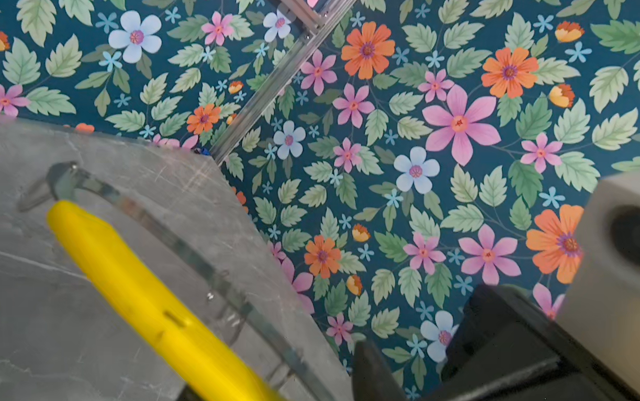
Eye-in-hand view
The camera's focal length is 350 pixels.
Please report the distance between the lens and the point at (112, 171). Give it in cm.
56.7 centimeters

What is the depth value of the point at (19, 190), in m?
0.421 meters

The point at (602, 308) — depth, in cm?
15.5 centimeters

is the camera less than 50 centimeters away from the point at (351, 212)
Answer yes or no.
no

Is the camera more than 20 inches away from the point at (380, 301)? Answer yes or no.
yes

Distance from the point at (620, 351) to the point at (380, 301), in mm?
625 millimeters

